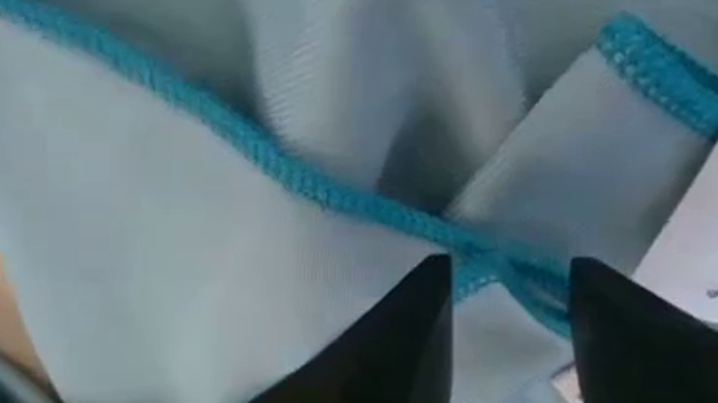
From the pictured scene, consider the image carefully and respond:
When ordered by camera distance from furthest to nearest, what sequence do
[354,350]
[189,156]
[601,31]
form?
[189,156], [601,31], [354,350]

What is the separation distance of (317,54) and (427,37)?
0.021m

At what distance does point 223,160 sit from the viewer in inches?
5.36

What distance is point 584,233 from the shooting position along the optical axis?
13.0cm

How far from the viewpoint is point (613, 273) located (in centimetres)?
9.5

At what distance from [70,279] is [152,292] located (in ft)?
0.066

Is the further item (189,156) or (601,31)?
(189,156)

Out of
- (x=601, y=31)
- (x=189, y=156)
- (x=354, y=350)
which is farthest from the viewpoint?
(x=189, y=156)

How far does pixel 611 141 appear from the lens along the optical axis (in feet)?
0.395

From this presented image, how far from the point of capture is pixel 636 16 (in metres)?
0.113

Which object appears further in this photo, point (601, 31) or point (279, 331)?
point (279, 331)

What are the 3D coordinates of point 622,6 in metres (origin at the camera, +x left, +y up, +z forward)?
(-0.052, 0.038, 0.116)

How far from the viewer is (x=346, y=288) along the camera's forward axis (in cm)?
14.0

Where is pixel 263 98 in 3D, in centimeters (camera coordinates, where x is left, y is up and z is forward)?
(1.9, 2.1, 13.0)

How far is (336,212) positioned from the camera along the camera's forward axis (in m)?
0.133

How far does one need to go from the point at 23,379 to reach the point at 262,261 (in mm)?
86

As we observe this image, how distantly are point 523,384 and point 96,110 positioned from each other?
11.4cm

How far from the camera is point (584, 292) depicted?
93 mm

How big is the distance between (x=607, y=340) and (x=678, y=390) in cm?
2.1

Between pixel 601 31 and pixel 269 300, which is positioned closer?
pixel 601 31

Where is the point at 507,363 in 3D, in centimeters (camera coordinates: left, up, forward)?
(-3.6, -3.9, 14.5)

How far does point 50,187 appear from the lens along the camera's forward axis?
148mm

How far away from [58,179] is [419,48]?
0.278 ft
